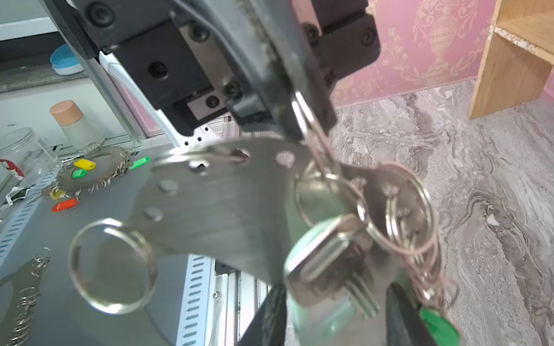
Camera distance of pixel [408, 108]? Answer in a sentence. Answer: The depth of pixel [408, 108] is 26.7 in.
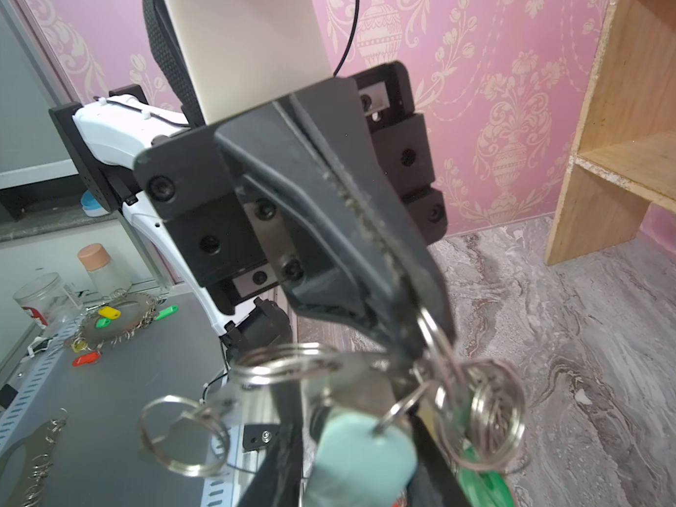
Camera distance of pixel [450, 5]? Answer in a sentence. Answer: The depth of pixel [450, 5] is 21.9 in.
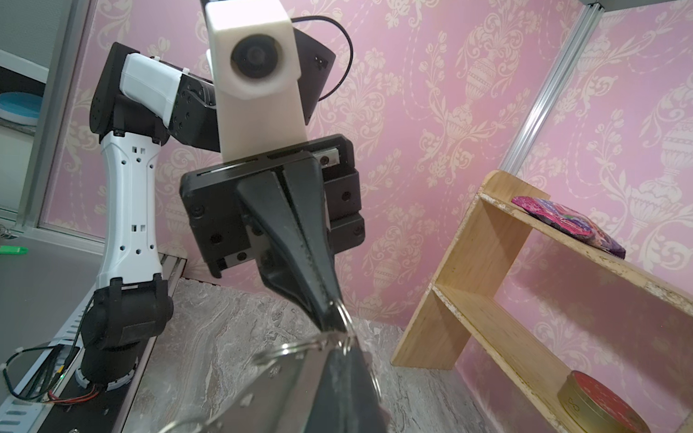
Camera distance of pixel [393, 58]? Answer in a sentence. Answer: The depth of pixel [393, 58] is 27.7 in.
